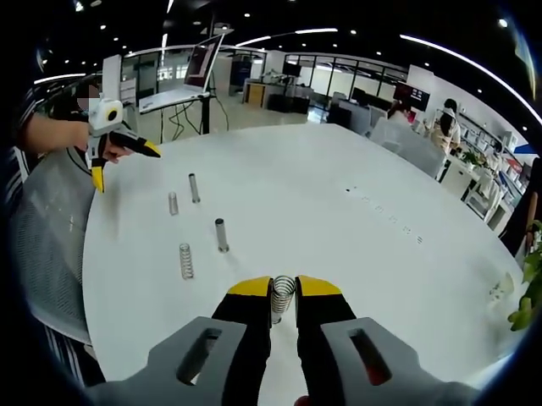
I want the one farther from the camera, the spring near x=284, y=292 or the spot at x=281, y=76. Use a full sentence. Of the two, the spring near x=284, y=292 and the spot at x=281, y=76, the farther is the spot at x=281, y=76.
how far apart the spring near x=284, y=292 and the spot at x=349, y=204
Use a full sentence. The estimated distance from the spot at x=349, y=204 to the spring near x=284, y=292 is 12.1 in.
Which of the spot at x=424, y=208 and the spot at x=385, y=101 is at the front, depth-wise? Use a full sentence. Between the spot at x=424, y=208 and the spot at x=385, y=101, the one more in the foreground is the spot at x=424, y=208.
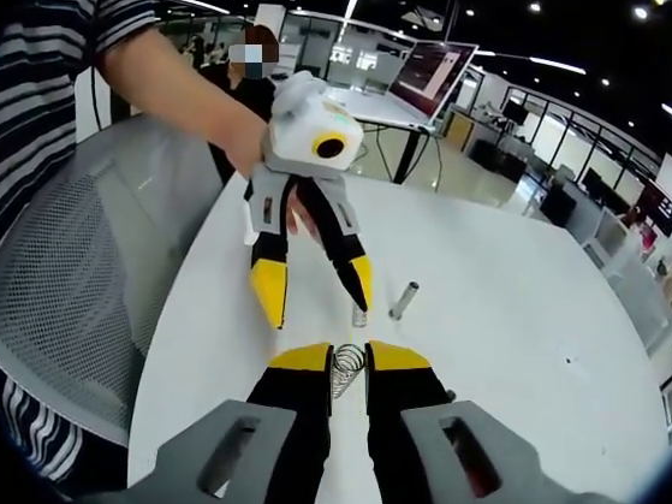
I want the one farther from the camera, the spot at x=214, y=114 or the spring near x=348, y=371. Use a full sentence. Of the two, the spot at x=214, y=114 and the spring near x=348, y=371, the farther is the spot at x=214, y=114.
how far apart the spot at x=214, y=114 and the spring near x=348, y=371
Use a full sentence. The estimated distance from the spring near x=348, y=371 to the spot at x=214, y=114 is 10.0 in.
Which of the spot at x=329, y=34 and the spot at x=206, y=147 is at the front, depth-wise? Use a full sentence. Between the spot at x=329, y=34 and the spot at x=206, y=147, the one more in the foreground is the spot at x=206, y=147.
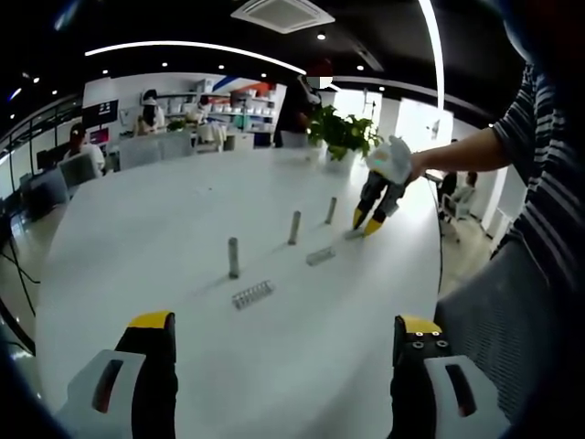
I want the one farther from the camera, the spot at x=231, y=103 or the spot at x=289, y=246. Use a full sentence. Of the two, the spot at x=231, y=103 and the spot at x=289, y=246, the farther is the spot at x=231, y=103.
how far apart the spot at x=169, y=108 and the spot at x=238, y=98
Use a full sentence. The estimated distance from the spot at x=238, y=98 to the spot at x=169, y=108 is 84.9 in.
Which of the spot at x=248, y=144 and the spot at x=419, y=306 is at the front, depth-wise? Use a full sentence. Between the spot at x=248, y=144 and the spot at x=419, y=306, the one more in the foreground is the spot at x=419, y=306.
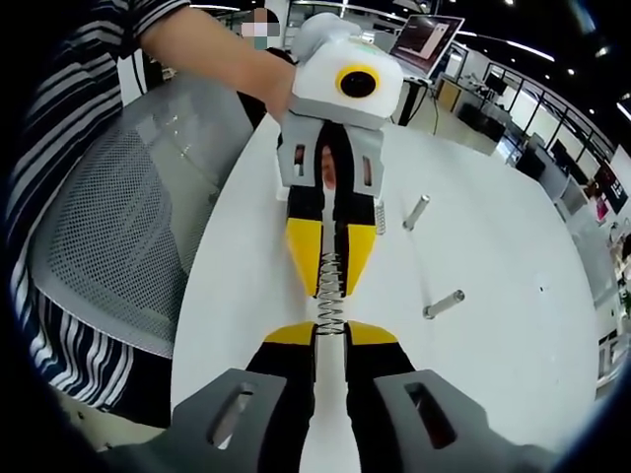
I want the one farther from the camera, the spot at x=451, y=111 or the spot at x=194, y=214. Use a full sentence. Of the two, the spot at x=451, y=111 and the spot at x=194, y=214, the farther is the spot at x=451, y=111.
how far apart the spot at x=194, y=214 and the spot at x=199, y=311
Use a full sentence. The estimated distance from the spot at x=199, y=311 to the spot at x=194, y=214 is 5.9 in.
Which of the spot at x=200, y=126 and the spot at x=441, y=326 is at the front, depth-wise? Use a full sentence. Between the spot at x=200, y=126 and the spot at x=441, y=326, the one more in the foreground is the spot at x=441, y=326.
